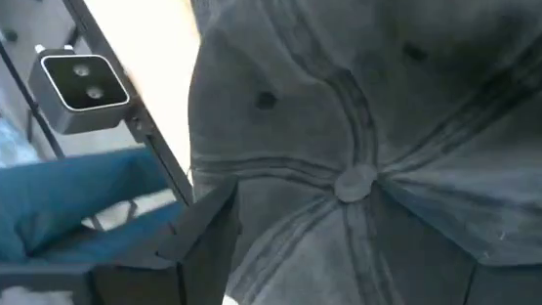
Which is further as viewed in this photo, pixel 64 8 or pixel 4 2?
pixel 4 2

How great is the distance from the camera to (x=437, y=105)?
10.3 cm

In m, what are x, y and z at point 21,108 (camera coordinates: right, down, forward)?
(-1.609, -0.282, 2.085)

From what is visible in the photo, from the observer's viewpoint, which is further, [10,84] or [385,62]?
[10,84]

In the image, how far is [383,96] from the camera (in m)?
0.108

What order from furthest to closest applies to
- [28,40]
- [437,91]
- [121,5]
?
[28,40] → [121,5] → [437,91]

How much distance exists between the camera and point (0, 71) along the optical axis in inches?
82.96

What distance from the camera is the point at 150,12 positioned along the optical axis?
0.711ft

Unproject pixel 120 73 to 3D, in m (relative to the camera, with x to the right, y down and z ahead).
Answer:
(-0.110, -0.058, 0.234)

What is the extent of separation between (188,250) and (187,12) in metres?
0.179

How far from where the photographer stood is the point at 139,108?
0.240 metres

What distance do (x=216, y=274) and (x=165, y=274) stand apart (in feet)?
0.090

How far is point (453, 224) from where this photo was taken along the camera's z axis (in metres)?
0.071

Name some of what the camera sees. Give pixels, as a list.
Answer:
- top button (358, 181)

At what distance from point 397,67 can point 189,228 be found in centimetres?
8.3

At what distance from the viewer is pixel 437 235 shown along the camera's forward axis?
68 millimetres

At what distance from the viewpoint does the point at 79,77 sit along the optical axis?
21.1cm
